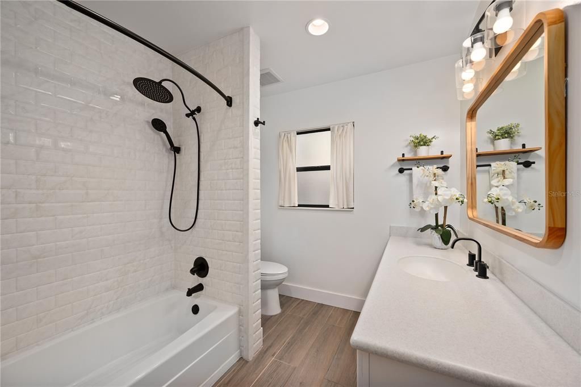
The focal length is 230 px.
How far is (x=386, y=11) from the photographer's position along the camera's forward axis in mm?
1587

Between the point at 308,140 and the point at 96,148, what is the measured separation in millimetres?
2038

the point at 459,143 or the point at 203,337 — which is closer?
the point at 203,337

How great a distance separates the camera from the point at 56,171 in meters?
1.42

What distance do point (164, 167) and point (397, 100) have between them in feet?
7.72

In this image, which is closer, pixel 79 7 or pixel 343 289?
pixel 79 7

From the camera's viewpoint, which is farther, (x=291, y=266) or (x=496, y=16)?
(x=291, y=266)

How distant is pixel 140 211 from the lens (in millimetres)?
1894

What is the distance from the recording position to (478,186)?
1591mm

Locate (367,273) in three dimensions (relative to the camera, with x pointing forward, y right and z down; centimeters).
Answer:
(239, 81, 84)

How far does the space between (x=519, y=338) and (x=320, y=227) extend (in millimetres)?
1966

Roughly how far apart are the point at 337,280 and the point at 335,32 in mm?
2369

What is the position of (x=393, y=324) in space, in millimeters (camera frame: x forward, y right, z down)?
(757, 343, 437)

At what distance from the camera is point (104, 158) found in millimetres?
1660

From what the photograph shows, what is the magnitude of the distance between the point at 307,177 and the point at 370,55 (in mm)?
1407

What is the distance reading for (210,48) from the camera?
76.9 inches

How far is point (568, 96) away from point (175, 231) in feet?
8.18

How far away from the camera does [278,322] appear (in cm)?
221

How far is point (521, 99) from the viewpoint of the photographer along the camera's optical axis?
0.99 meters

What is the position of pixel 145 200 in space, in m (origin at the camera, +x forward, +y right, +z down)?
(1.93, -1.23, 0.06)

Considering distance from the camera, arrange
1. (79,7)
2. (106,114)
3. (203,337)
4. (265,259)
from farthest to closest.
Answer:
(265,259), (106,114), (203,337), (79,7)

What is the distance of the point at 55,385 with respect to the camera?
128 centimetres

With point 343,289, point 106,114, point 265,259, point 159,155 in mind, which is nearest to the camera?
point 106,114
